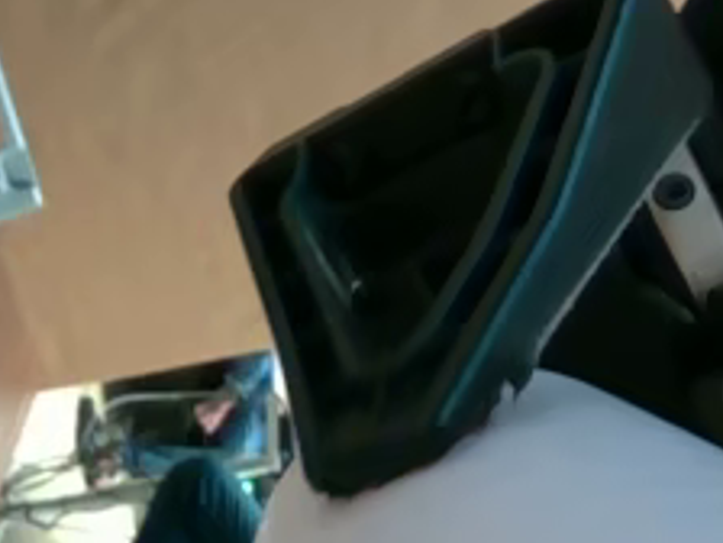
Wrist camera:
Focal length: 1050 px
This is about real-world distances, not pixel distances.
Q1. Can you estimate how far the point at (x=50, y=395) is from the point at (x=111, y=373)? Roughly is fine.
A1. Close to 3 in.

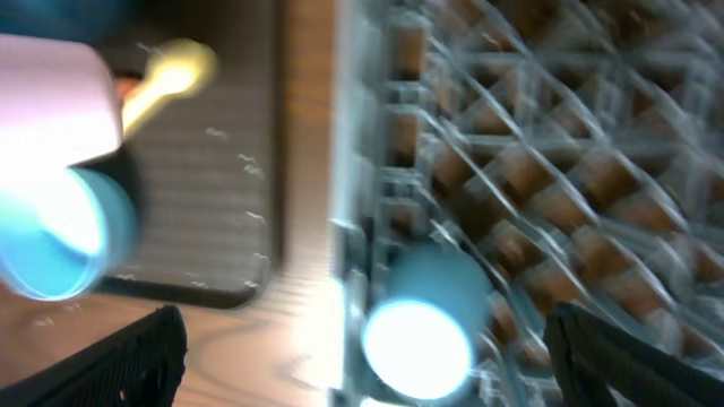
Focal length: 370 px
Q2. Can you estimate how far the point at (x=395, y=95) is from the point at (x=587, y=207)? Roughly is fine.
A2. Close to 6 in.

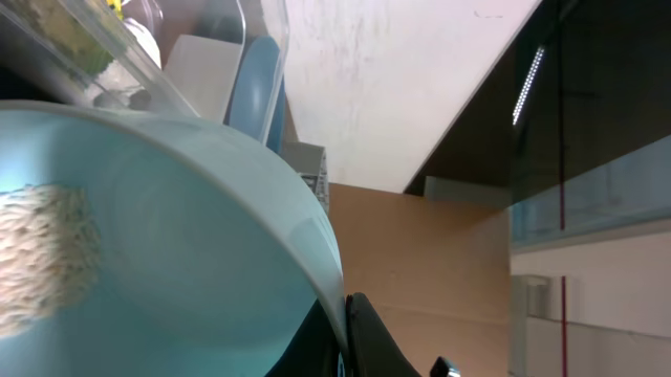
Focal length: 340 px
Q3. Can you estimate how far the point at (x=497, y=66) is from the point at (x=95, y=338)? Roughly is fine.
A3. Close to 24 in.

